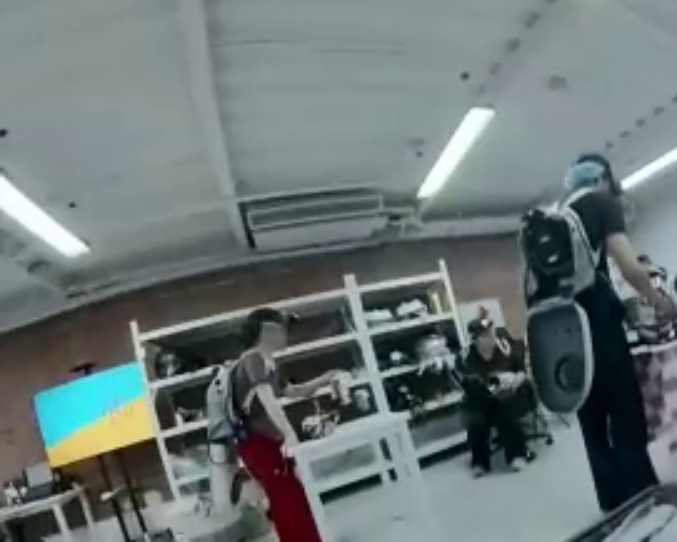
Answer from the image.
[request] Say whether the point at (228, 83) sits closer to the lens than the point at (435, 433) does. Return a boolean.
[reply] true
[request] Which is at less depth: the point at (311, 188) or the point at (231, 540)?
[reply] the point at (231, 540)
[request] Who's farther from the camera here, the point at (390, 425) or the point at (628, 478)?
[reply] the point at (390, 425)
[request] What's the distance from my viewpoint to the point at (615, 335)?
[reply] 1.20 m
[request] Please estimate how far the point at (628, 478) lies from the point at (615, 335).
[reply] 0.64 m
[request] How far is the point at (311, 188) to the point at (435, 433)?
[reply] 2.79 m
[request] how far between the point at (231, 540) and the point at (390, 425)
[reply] 1.68 m
